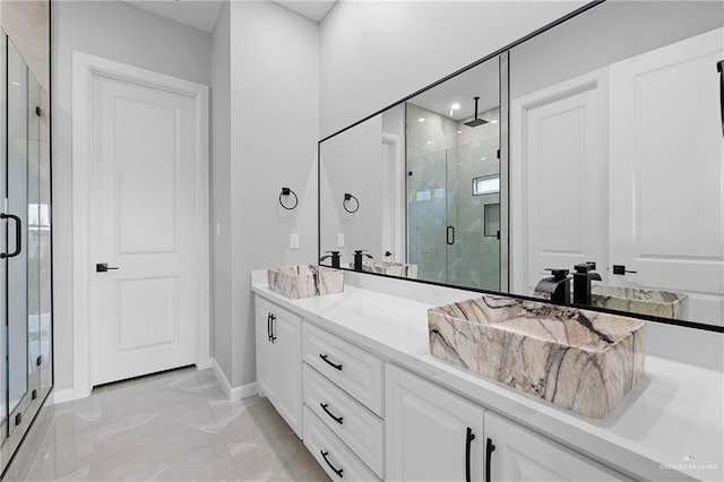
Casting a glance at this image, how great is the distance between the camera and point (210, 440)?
1910 millimetres

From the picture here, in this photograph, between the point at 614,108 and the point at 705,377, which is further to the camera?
the point at 614,108

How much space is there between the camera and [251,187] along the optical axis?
95.7 inches

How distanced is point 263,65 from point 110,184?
147 cm

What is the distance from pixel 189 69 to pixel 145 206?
3.96ft

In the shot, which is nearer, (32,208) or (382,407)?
(382,407)

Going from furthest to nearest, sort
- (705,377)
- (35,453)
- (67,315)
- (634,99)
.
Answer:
(67,315)
(35,453)
(634,99)
(705,377)

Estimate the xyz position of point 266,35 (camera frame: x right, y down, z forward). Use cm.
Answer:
(-70, -151, 250)

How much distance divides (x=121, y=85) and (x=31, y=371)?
6.78 ft

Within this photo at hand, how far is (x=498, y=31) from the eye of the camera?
4.68ft

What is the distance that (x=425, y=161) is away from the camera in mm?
1756

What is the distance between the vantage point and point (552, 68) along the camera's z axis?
1221 millimetres

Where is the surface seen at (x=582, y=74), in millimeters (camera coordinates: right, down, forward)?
(731, -554, 1132)

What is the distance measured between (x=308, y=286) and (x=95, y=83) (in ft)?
7.46

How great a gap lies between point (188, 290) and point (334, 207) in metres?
1.48

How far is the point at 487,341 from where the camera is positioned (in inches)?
33.8

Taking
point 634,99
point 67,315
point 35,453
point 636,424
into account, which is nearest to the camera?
point 636,424

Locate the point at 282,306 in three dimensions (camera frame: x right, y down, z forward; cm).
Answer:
(-45, 36, 191)

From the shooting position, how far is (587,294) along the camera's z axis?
3.56 ft

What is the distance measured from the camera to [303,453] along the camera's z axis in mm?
1810

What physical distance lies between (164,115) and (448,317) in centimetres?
289

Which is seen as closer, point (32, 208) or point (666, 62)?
point (666, 62)

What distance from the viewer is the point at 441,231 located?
5.50 ft
